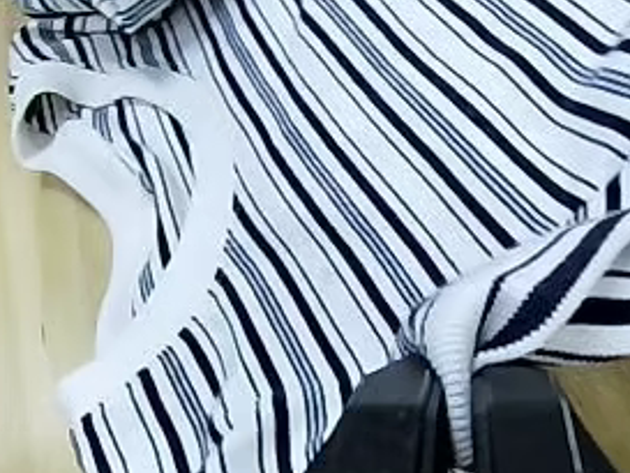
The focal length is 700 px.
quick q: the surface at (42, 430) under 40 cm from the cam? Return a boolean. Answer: true
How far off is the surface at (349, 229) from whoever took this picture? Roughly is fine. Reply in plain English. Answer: Roughly 21 cm.
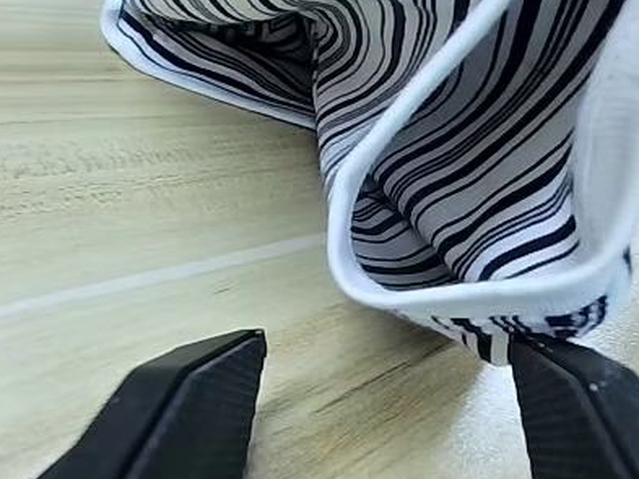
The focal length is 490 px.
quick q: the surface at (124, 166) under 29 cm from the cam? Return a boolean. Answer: true
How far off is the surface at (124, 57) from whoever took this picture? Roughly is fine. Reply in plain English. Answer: Roughly 21 cm.
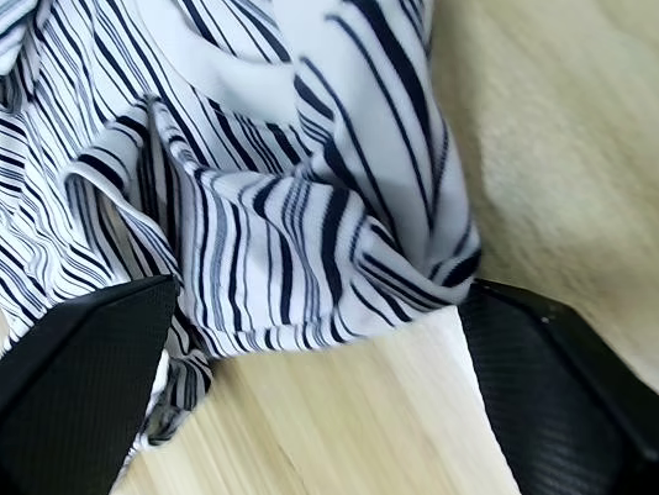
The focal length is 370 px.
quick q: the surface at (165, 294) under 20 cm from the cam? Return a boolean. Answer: true
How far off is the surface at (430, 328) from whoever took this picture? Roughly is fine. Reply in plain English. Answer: Roughly 10 cm.
